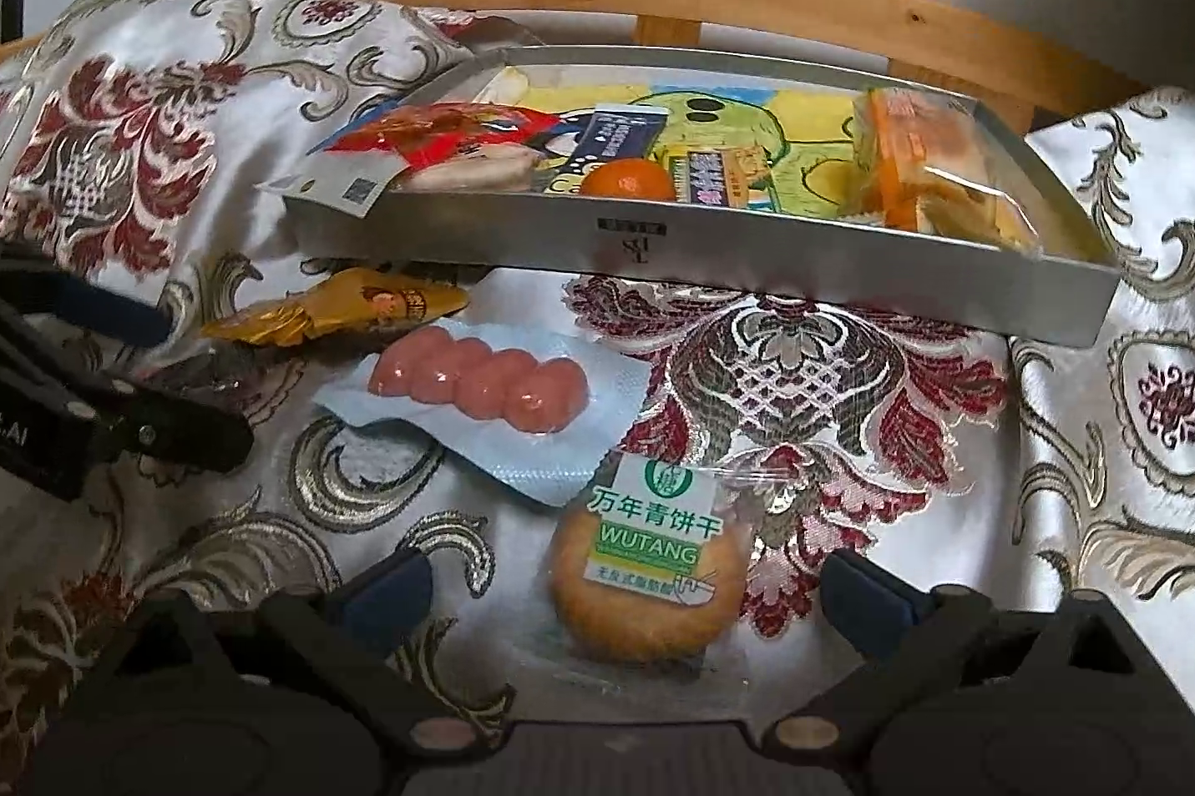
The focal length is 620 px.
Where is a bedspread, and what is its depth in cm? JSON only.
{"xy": [1020, 471], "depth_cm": 15.8}
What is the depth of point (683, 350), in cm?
20.2
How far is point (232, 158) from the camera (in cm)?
24.8
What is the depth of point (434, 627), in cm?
15.3
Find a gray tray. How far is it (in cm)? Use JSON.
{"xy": [1058, 301], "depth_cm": 18.0}
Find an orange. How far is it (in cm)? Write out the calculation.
Pixel: (640, 180)
Opposite edges: (585, 176), (671, 180)
Apparent span = √((671 − 585)² + (180 − 176)²) = 86 px
Actual span ≈ 3.2 cm
Distance from the camera = focal length × actual span / apparent span = 620 × 3.2 / 86 = 23.1 cm
